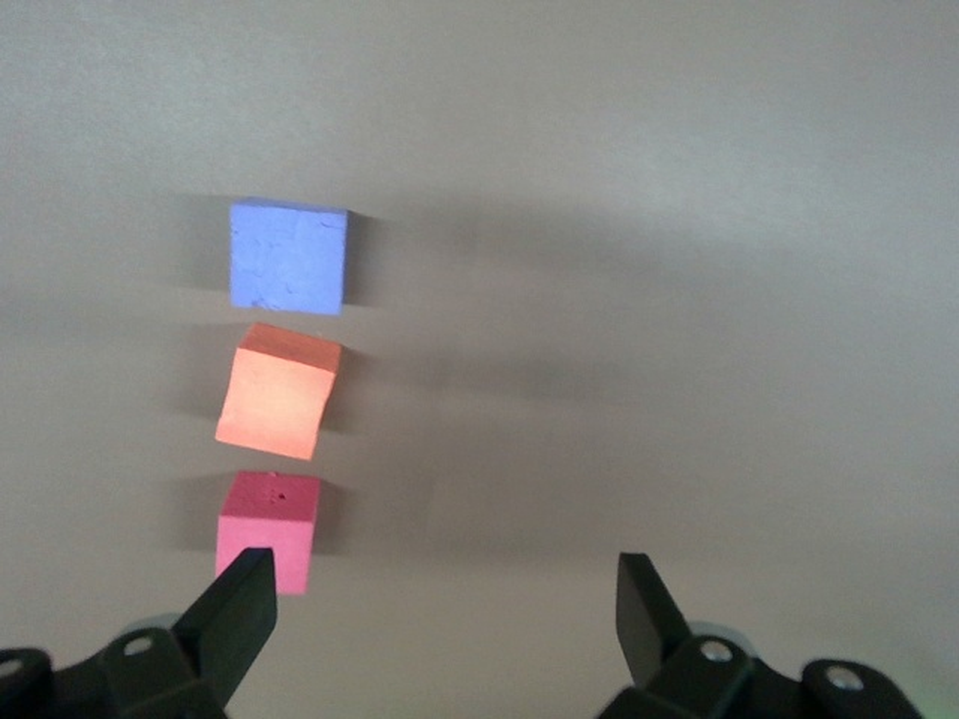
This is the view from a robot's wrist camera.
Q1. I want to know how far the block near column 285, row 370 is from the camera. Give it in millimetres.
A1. around 355 millimetres

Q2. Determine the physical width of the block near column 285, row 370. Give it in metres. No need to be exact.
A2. around 0.06 metres

